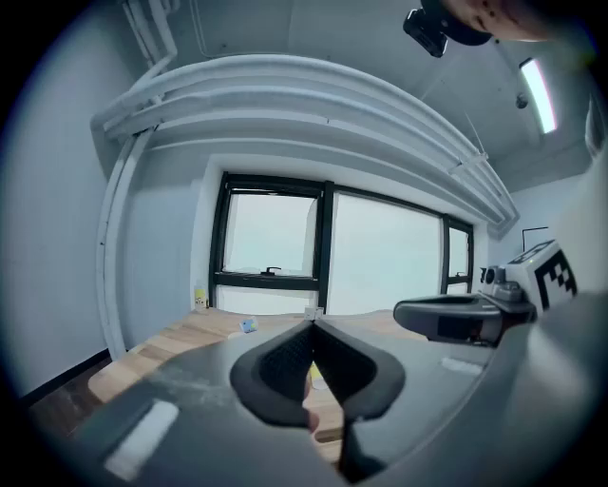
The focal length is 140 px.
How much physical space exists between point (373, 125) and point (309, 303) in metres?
1.45

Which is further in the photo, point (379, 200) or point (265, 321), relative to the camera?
point (379, 200)

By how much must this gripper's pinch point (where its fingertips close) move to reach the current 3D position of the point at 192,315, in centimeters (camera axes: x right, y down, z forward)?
(-66.8, 33.6, 53.2)

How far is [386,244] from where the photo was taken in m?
1.33

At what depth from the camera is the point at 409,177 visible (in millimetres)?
1044

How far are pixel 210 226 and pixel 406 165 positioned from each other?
1.74 meters

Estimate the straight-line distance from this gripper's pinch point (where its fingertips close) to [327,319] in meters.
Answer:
0.82

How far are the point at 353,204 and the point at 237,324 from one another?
1.31 metres

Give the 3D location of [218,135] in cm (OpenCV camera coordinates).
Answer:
(-66.9, -84.1, 81.2)

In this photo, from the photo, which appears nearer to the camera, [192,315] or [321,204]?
[192,315]

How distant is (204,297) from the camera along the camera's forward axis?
75.1 centimetres

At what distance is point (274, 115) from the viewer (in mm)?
723

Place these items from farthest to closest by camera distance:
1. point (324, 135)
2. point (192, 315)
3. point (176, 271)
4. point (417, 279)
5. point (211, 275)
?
point (417, 279)
point (211, 275)
point (324, 135)
point (176, 271)
point (192, 315)

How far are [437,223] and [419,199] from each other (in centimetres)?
61.7

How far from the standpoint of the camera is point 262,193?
113.8cm

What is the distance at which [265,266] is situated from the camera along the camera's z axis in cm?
119.3

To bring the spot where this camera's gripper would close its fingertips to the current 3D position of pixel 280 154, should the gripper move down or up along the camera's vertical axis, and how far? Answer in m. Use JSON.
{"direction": "up", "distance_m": 0.696}

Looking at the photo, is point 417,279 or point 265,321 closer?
point 265,321

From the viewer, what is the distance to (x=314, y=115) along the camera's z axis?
71.2 cm

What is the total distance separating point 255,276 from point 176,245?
619 mm

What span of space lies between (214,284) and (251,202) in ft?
2.53

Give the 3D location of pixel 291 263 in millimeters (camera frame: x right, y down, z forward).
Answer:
(-145, 145, 1224)

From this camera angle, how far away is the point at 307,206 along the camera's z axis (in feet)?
4.10

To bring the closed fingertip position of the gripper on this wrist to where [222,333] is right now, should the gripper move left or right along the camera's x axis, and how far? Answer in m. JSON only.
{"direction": "left", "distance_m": 0.403}

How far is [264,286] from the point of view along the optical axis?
110.6 centimetres

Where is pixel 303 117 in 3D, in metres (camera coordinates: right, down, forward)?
(-0.029, -0.837, 0.737)

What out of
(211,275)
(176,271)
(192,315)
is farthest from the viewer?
(211,275)
